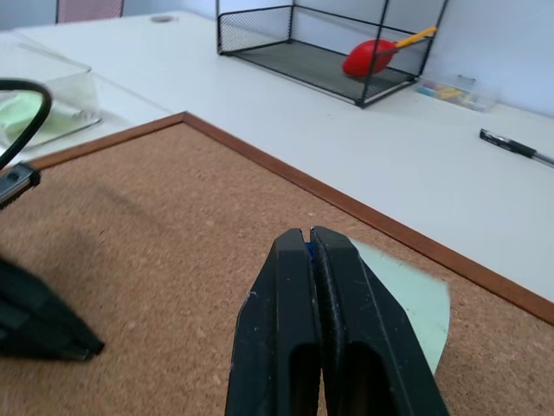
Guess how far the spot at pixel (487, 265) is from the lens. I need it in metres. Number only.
0.241
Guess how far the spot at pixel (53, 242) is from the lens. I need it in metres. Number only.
0.214
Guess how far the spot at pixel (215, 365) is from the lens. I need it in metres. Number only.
0.161
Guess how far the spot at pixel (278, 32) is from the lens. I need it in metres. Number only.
0.677
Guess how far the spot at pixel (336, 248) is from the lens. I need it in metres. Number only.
0.079
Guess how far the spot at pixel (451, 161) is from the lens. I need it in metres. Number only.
0.361
